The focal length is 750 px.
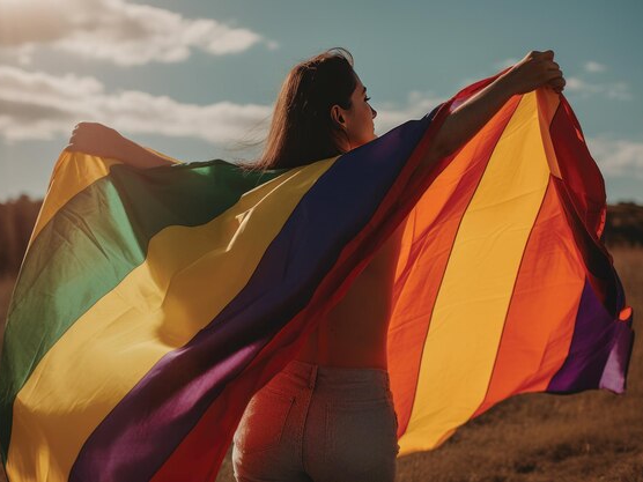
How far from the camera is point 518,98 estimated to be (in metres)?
3.53

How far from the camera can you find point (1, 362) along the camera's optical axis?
11.2 ft

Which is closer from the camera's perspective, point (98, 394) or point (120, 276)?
point (98, 394)

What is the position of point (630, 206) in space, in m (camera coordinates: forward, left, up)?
(24.77, -10.11, 1.13)

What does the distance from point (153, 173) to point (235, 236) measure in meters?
0.93

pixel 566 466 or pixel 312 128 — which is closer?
pixel 312 128

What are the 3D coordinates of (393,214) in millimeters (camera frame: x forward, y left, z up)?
(2627, -252, 93)

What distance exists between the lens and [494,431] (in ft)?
22.7

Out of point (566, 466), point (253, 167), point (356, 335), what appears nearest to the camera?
point (356, 335)

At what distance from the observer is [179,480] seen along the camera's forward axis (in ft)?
8.28

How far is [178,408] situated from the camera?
252 centimetres

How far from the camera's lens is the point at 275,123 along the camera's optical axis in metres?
2.90

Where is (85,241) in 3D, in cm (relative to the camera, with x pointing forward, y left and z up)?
(356, 112, 0)

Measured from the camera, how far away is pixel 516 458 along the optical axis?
19.9ft

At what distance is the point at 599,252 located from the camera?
3241 mm

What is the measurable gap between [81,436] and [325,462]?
1.01m

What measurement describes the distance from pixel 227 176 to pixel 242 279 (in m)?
0.77

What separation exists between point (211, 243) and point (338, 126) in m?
0.70

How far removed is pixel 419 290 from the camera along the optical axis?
12.9 feet

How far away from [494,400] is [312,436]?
215 cm

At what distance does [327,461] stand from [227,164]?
5.04 feet

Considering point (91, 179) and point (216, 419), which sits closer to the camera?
point (216, 419)

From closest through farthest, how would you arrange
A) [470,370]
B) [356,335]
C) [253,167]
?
[356,335] < [253,167] < [470,370]
